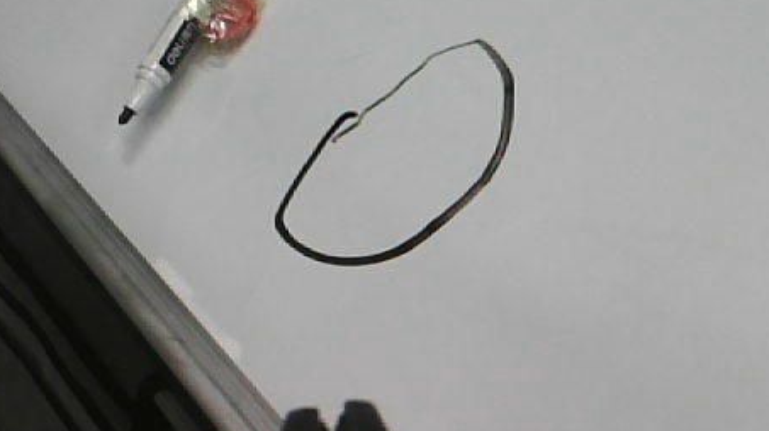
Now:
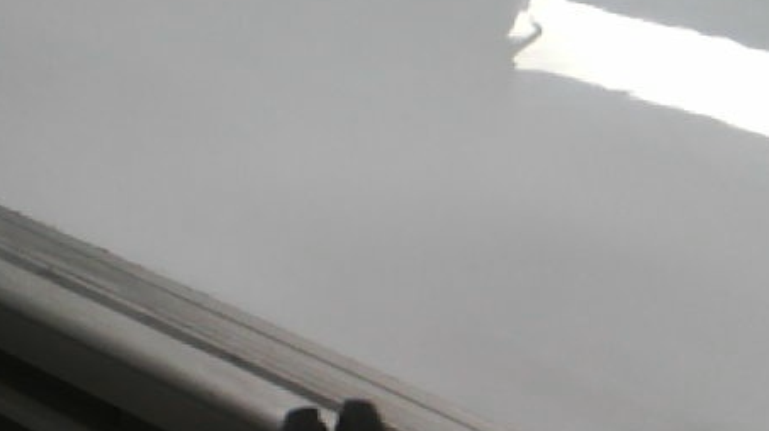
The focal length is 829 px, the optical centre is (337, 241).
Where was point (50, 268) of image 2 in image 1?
out of view
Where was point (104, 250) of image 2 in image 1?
out of view
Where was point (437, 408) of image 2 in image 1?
out of view
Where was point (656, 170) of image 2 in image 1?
out of view
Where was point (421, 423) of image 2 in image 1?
out of view
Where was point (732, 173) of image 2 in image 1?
out of view
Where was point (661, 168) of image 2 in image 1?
out of view
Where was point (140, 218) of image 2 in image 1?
out of view
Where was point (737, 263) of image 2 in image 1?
out of view
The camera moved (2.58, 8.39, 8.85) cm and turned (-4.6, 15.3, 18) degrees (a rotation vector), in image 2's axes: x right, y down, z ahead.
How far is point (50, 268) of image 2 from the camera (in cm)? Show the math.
Match in image 1: out of view, so can't triangulate
Estimated depth ≈ 18.2 cm
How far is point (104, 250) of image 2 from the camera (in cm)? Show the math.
Match in image 1: out of view, so can't triangulate
Estimated depth ≈ 18.7 cm
